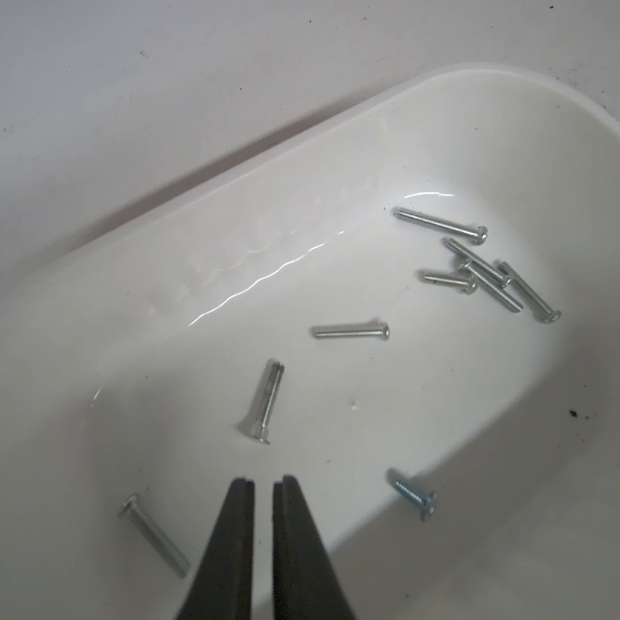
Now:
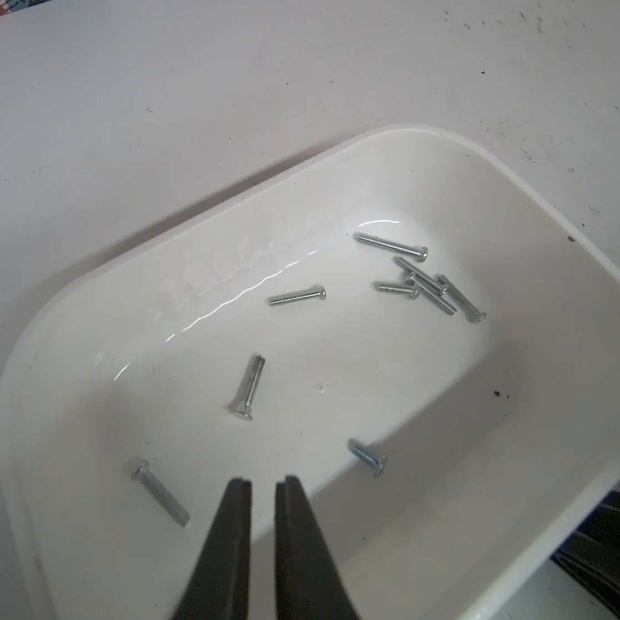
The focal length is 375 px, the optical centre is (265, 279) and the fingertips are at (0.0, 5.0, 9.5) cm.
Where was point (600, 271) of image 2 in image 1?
out of view
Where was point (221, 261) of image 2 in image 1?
[229, 243]
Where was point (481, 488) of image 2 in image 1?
[555, 534]
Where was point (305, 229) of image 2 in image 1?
[335, 203]
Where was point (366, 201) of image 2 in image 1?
[413, 168]
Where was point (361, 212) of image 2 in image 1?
[405, 182]
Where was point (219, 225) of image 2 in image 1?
[227, 200]
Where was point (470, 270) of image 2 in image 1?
[542, 257]
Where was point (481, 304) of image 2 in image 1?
[554, 300]
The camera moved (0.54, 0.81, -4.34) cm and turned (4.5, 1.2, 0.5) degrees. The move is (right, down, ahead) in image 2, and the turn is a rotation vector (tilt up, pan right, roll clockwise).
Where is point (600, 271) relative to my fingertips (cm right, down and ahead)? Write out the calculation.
In image 1: out of view, so can't triangulate
Depth by eye: about 16.7 cm
Right of the camera = (x - centre x) * depth / focal length = (600 - 265) * 16.7 / 375 = 14.9 cm
Down from the camera = (y - centre y) * depth / focal length = (271 - 279) * 16.7 / 375 = -0.4 cm
From the fingertips = (right, down, depth) - fingertips = (14.9, -0.4, 16.7) - (0.0, 5.0, 9.5) = (14.9, -5.4, 7.2) cm
Would closing now pinch that exact spot? no
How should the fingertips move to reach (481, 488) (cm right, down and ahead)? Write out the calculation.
In image 1: (555, 534)
Lens distortion: small
With the camera's turn undone = (555, 534) rotated by (-4.5, -1.2, -0.5) degrees = (562, 572)
Shift in y = 572 - 488 = 84 px
Pixels from centre = 572 - 279 = 293 px
Depth = (focal length * move down - pixels from centre * move ahead) / shift = (375 * 0.81 - 293 * (-4.34)) / 84 = (303.75 - (-1271.62)) / 84 = 1575.37 / 84 = 18.8 cm
Right of the camera: about 10.9 cm
Down from the camera: about 9.9 cm
From the fingertips = (right, down, depth) - fingertips = (10.9, 9.9, 18.8) - (0.0, 5.0, 9.5) = (10.9, 4.9, 9.3) cm
Would closing now pinch that exact spot? no
